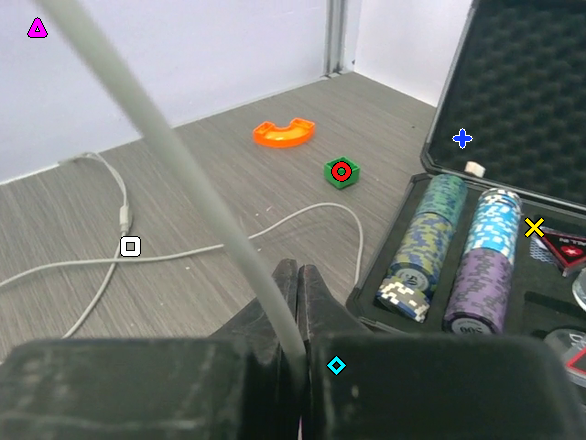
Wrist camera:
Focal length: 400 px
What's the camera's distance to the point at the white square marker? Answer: Its depth is about 41.6 centimeters.
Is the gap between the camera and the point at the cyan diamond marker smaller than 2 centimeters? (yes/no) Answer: no
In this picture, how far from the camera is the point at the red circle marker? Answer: I'd estimate 48.1 centimeters.
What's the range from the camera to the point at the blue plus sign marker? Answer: Looks like 43.1 centimeters.
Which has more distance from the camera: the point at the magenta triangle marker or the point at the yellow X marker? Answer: It would be the point at the magenta triangle marker.
